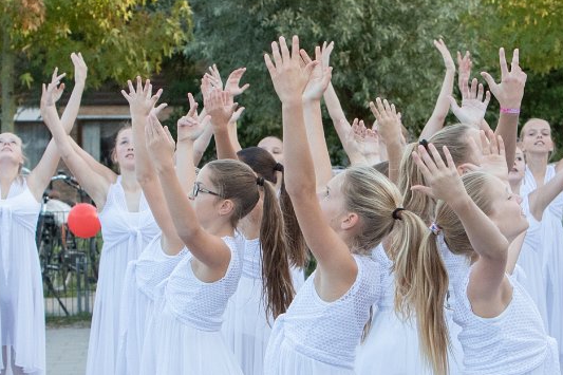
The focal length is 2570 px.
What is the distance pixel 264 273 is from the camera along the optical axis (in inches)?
423

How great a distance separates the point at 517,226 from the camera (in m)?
8.27

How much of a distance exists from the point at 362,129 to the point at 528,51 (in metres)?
31.6

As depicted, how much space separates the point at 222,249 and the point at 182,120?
2.81 m

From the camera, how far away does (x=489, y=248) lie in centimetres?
770

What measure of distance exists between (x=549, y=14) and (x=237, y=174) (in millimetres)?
33287

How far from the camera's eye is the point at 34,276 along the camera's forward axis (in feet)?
55.3

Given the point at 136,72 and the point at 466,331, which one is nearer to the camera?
the point at 466,331

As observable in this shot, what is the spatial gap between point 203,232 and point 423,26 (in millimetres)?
29962

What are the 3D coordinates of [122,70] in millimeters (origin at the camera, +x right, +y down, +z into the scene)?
(-2511, -1845, 40537)

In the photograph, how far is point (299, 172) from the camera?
8.36 metres

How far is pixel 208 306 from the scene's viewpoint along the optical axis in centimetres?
1052

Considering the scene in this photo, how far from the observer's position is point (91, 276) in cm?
3134

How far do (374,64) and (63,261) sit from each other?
8.92 m

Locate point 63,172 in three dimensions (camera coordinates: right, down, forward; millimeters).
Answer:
(-4266, -289, 50446)

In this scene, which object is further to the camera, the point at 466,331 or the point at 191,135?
the point at 191,135

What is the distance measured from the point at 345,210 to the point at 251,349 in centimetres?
354

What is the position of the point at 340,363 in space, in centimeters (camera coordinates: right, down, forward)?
(21, 61, 889)

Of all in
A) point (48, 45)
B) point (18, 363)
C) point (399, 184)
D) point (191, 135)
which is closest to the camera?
point (399, 184)

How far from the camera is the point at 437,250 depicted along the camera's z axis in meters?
8.58

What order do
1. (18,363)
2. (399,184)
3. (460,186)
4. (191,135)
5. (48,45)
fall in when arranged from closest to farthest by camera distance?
(460,186) < (399,184) < (191,135) < (18,363) < (48,45)

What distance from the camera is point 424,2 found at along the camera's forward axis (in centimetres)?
3959
